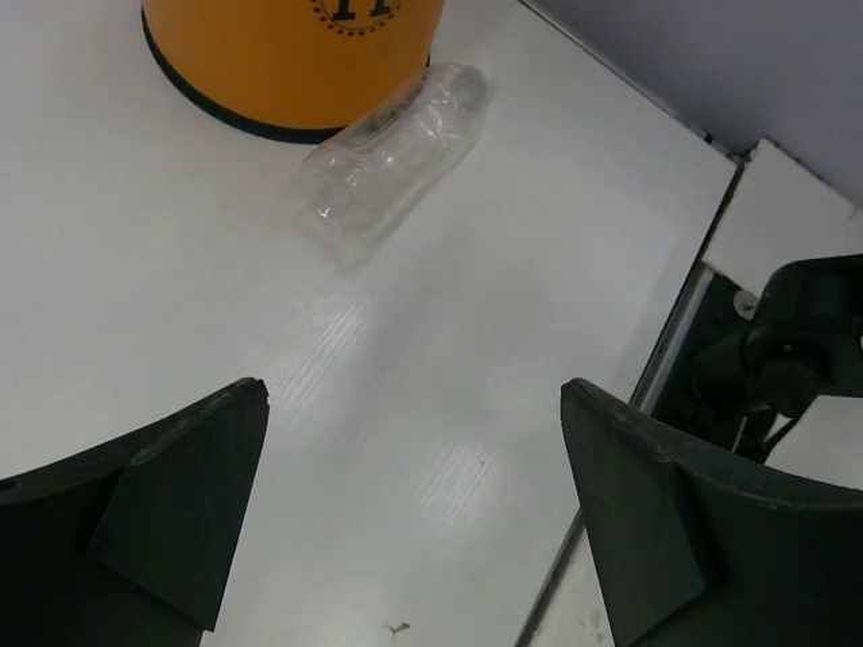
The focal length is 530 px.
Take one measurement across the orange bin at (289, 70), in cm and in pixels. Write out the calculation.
Actual size ≈ 19.6 cm
Opposite edges: (163, 71), (421, 71)
Apparent size = 421 - 163 = 258 px
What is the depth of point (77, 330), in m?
0.325
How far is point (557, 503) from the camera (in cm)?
37.6
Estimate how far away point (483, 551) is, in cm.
35.1
